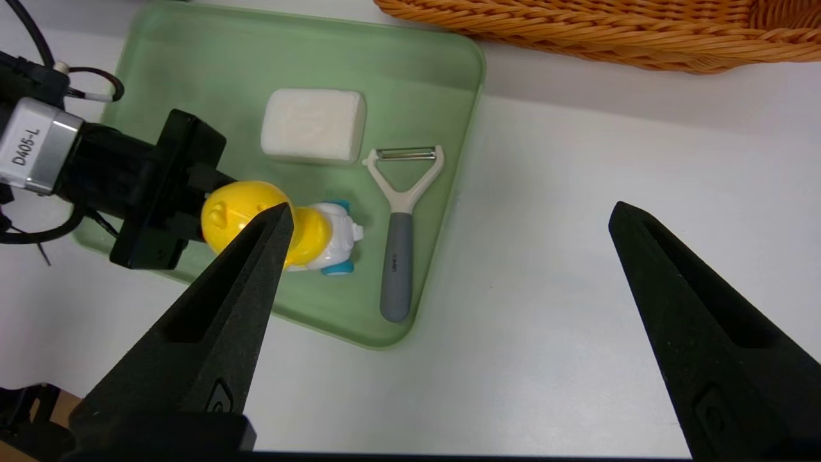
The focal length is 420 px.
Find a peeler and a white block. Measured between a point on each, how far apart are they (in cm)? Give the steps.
Peeler: pixel (397, 270), depth ≈ 32.2 cm
White block: pixel (315, 117), depth ≈ 34.8 cm
Gap in the image plane ≈ 14.4 cm
Depth gap = 34.8 − 32.2 = 2.6 cm
Straight-line distance = √(gap in the image plane² + depth gap²) = √(14.4² + 2.6²) = 14.6 cm
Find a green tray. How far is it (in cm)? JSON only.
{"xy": [212, 56], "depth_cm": 41.7}
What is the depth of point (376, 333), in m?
0.339
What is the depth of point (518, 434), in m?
0.304
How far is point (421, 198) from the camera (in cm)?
34.5
